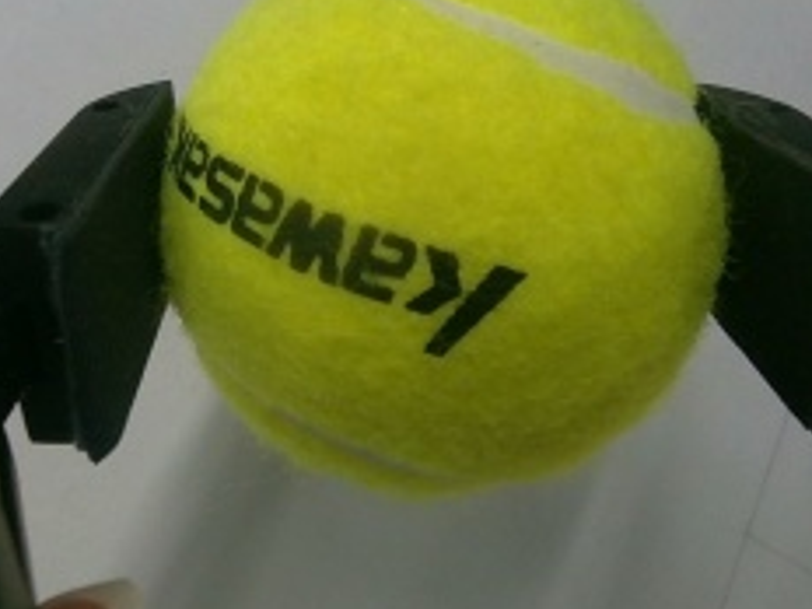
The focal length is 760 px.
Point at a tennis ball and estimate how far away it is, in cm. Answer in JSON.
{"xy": [446, 229], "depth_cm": 7.9}
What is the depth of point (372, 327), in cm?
8.3
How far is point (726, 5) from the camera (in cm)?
19.4
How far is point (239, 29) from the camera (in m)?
0.094
